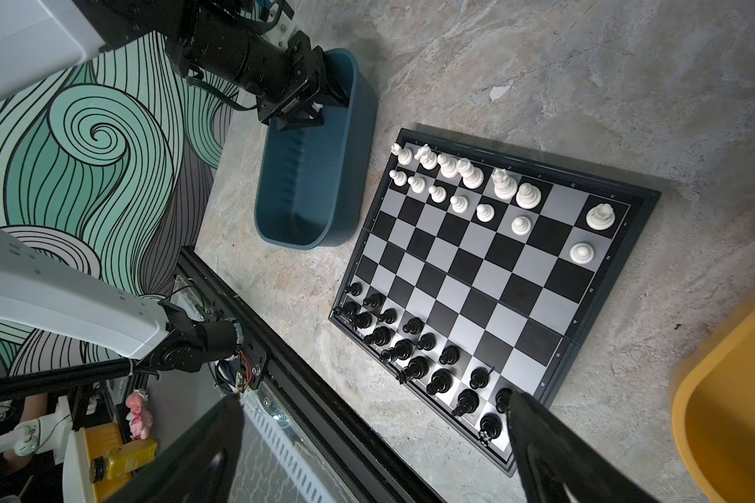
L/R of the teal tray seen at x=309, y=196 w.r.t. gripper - Left
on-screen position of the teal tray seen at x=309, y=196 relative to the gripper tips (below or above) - Above
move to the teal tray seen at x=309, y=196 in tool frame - Left 10.0 cm, down 4.8 cm, forward 38.0 cm
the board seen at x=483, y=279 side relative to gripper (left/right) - Right
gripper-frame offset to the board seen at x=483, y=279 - Right 10.8 cm, down 6.2 cm, forward 17.0 cm
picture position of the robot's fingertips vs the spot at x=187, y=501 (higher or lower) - Higher
